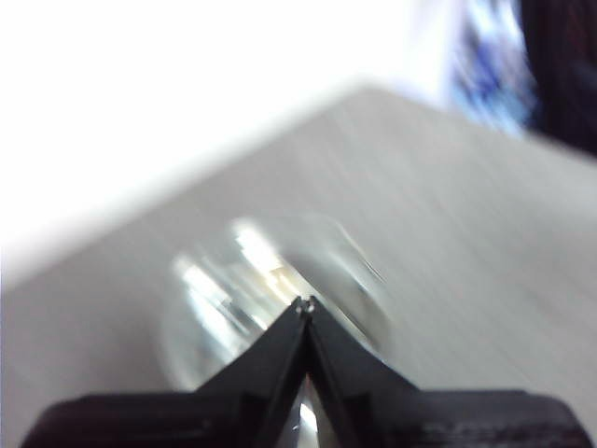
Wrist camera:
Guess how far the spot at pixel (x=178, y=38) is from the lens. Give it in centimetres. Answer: 73.2
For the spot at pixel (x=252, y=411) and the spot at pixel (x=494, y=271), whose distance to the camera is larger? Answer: spot at pixel (x=494, y=271)
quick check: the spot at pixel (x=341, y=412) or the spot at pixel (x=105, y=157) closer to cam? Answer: spot at pixel (x=341, y=412)
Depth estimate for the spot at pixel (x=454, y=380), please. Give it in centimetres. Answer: 52.6
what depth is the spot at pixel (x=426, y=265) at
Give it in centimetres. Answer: 65.4
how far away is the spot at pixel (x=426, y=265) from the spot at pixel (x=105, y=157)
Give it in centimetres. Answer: 56.9
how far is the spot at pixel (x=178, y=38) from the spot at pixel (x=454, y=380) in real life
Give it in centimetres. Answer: 68.3
